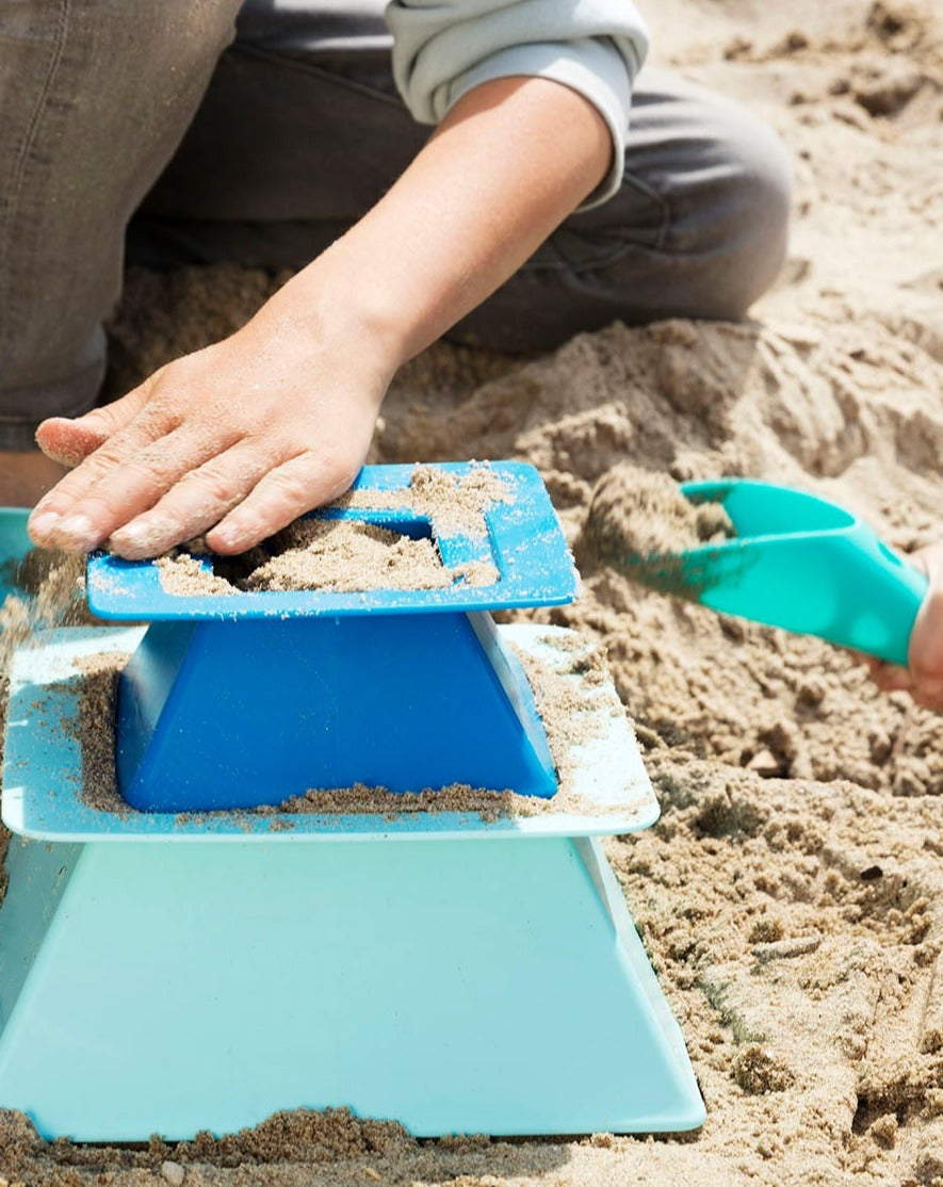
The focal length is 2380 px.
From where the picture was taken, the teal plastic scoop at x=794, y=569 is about 82 centimeters away.
